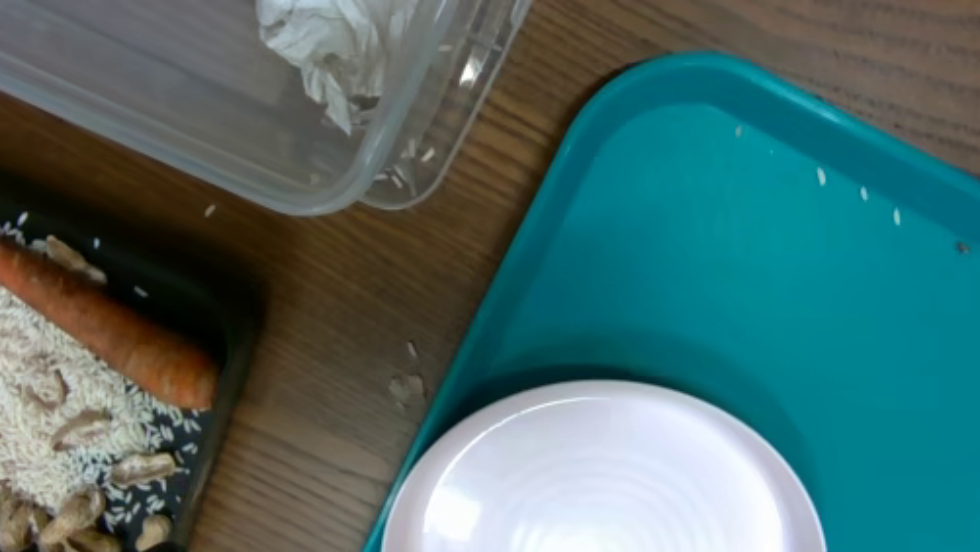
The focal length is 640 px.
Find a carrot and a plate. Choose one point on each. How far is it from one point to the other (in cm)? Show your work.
Carrot: pixel (151, 353), depth ≈ 24.7 cm
Plate: pixel (603, 539), depth ≈ 28.5 cm
Gap in the image plane ≈ 20.0 cm
Depth gap = 28.5 − 24.7 = 3.8 cm
Straight-line distance = √(gap in the image plane² + depth gap²) = √(20.0² + 3.8²) = 20.4 cm
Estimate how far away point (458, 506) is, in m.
0.284
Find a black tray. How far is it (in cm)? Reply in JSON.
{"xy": [202, 302], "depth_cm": 26.0}
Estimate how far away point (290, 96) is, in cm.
24.4
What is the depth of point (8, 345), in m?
0.276
